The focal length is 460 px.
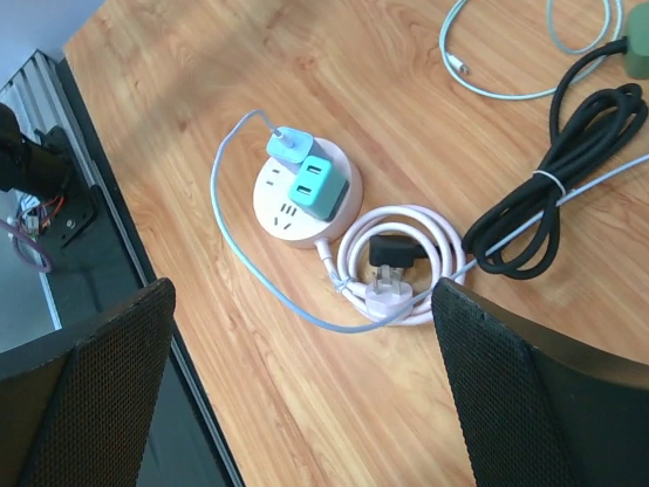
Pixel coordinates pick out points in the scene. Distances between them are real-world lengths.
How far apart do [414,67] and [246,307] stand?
27.9 cm

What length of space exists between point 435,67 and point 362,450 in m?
0.34

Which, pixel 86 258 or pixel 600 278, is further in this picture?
pixel 86 258

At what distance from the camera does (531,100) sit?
37.2 centimetres

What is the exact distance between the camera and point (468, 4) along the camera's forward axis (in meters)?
0.42

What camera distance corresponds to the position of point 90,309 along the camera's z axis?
51.6cm

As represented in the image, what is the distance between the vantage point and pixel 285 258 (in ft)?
1.42

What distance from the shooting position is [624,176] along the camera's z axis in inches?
12.99

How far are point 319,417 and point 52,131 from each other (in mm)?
575

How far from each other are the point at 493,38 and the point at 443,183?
142 millimetres

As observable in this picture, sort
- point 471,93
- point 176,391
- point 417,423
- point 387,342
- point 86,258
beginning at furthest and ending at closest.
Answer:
point 86,258 → point 176,391 → point 471,93 → point 387,342 → point 417,423

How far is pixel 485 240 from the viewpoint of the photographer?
1.062ft

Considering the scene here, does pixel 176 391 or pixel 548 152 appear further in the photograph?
pixel 176 391

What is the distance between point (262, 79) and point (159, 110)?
0.15m

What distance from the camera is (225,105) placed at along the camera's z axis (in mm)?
521

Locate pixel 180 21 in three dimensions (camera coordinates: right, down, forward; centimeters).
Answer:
(-19.6, -30.4, 60.3)

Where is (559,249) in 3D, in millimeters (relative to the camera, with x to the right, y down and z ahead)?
(171, 5, 335)

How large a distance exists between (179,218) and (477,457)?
443 millimetres

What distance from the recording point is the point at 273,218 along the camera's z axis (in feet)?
1.36

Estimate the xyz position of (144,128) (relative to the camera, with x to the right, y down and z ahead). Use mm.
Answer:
(-232, -149, 573)

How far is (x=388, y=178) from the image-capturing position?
0.41 metres

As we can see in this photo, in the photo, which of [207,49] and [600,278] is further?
[207,49]

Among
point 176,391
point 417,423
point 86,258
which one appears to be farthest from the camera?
point 86,258
